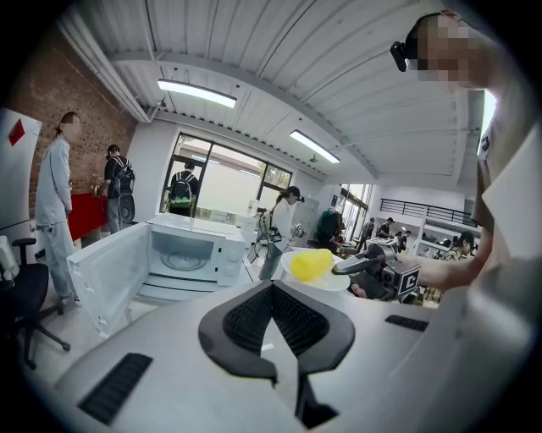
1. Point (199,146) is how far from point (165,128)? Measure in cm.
Close to 99.2 cm.
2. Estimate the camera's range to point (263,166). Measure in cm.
About 373.3 cm.
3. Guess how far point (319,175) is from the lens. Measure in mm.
4171 mm.
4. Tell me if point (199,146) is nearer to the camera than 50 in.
no
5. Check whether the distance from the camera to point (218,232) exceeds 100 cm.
no
